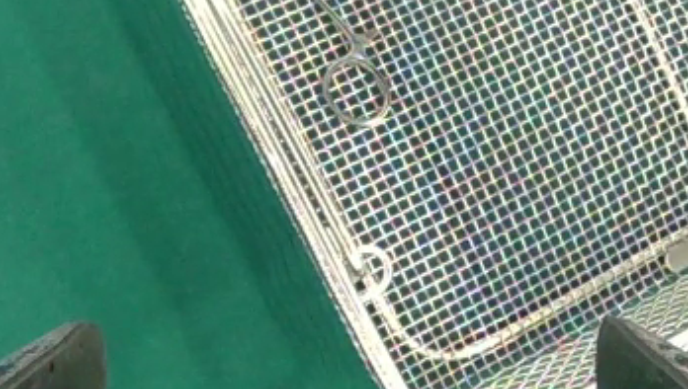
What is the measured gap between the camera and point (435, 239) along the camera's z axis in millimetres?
338

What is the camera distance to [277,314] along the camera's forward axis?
328 millimetres

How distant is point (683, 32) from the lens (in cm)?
36.4

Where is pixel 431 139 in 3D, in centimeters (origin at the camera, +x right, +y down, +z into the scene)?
(3.5, -2.2, 34.1)

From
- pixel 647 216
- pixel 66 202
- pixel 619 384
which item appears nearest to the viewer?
pixel 619 384

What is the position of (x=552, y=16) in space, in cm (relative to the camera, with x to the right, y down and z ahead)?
(8.7, -7.3, 35.7)

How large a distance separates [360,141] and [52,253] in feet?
0.408

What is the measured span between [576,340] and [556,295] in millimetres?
20

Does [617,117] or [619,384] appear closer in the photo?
[619,384]

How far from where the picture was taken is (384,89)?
1.113 feet

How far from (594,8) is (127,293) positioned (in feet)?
0.729

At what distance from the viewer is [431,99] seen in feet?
1.128

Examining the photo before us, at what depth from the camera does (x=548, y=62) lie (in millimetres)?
355

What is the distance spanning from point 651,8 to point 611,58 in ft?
0.091

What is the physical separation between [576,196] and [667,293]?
0.175 ft

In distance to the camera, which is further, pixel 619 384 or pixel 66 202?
pixel 66 202

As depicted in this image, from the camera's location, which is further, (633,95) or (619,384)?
(633,95)

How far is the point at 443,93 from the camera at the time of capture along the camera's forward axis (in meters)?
0.344

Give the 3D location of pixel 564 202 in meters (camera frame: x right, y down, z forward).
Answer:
(0.090, 0.004, 0.348)

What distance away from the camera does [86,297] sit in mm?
318

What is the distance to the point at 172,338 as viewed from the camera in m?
0.321

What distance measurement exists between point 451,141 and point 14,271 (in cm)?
17.4

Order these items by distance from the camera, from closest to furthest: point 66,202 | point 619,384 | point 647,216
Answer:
point 619,384 → point 66,202 → point 647,216
